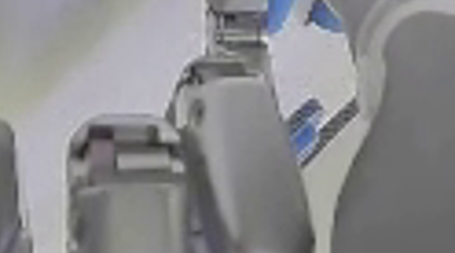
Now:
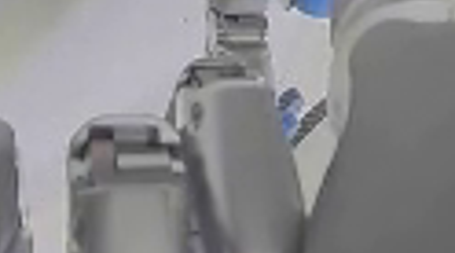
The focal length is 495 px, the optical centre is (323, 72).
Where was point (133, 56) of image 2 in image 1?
[139, 79]
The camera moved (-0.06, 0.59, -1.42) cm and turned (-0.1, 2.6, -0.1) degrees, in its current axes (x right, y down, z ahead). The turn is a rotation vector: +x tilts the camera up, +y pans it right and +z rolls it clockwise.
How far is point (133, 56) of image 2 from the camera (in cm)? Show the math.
In image 1: (139, 79)
Lens distortion: too large to triangulate
Depth ≈ 16.8 cm
